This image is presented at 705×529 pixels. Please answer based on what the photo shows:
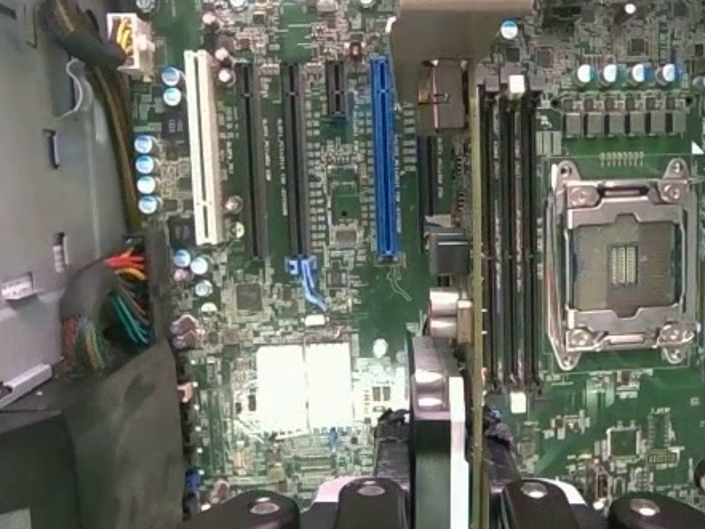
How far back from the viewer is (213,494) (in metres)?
0.32

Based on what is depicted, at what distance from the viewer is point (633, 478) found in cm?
31.4

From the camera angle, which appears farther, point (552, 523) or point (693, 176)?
point (693, 176)

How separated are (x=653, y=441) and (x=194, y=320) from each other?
0.24m

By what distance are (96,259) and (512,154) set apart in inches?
7.33

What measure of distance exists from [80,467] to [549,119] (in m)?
0.24

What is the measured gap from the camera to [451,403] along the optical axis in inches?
5.27

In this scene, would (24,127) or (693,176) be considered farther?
(693,176)

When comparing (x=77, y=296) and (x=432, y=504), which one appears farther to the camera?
(x=77, y=296)

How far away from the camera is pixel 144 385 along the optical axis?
252 millimetres

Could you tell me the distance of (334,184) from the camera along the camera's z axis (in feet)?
0.98

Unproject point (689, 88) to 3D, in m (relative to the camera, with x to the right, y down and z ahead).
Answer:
(0.163, -0.085, 0.288)

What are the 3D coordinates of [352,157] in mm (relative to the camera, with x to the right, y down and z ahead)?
(0, -51, 297)

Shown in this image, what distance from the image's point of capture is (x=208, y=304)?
307 mm

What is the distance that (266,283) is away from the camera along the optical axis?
0.30 m

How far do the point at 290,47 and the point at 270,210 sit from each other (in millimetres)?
76

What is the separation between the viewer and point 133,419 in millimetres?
240

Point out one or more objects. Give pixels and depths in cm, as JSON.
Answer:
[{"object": "motherboard", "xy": [333, 195], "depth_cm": 29.9}, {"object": "open processor socket", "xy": [621, 256], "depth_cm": 29.7}, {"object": "gpu", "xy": [442, 417], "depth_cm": 13.1}]
